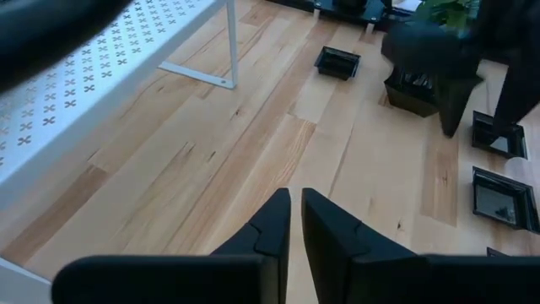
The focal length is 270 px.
How far does the arm still need to advance before the fingertips are even with the small black dish near (503, 143)? Roughly is fine. Write numbers in words. Two hundred thirty-seven millimetres
Report the black plate near (336, 62)'s offset above or below the gripper's aim line in the gripper's own frame. Roughly is fine. Write numbers in words. Up by forty-five millimetres
I want to know how far the black plate near (336, 62) is from the camera. Roughly is fine. Write numbers in words. Four hundred twenty-five millimetres
